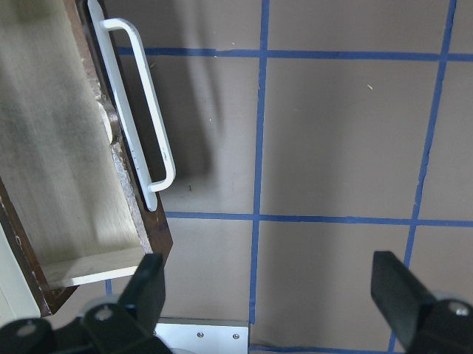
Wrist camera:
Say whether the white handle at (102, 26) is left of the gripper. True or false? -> true
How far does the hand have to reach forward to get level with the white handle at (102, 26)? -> 19.0 centimetres
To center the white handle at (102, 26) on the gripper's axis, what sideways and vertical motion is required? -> 14.6 centimetres to the left, 14.1 centimetres up
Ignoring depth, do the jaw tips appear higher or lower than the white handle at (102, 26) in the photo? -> lower
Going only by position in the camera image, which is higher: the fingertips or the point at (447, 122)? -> the point at (447, 122)
